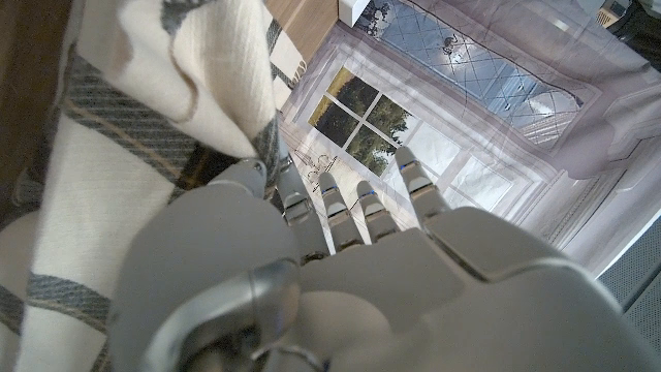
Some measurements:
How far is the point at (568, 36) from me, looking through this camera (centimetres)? 53.3 centimetres
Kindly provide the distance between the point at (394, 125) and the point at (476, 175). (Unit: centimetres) 22.9 centimetres
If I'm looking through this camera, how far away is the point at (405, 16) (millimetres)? 605 millimetres
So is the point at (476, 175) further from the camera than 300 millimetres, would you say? Yes
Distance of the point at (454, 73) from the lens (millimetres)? 572 millimetres
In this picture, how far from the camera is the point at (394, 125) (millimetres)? 593 millimetres
